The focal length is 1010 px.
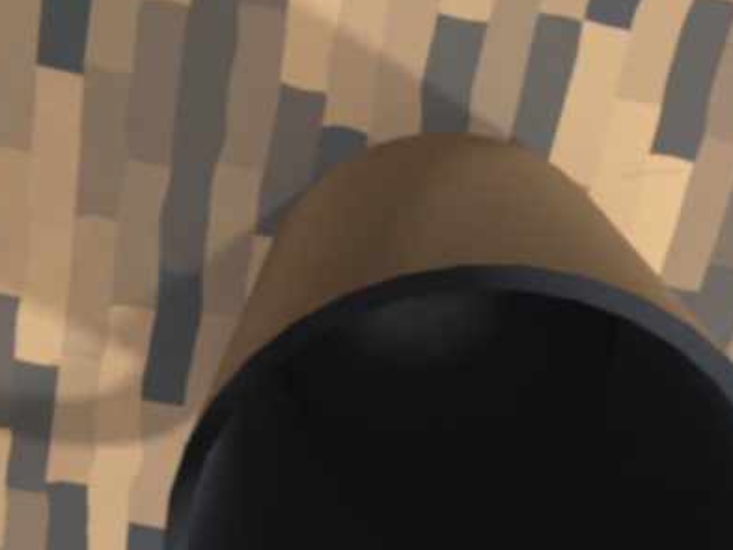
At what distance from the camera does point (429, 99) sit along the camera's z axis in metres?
0.208

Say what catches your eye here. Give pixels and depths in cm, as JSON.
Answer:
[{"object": "mug", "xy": [465, 493], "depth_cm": 22.1}]

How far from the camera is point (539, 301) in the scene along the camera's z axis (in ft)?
0.706

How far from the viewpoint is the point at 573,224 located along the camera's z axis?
14.5 cm

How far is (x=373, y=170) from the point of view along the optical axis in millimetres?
184

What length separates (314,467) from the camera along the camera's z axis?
210 mm

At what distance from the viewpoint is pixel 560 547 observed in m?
0.189

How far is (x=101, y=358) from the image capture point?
22.6 centimetres
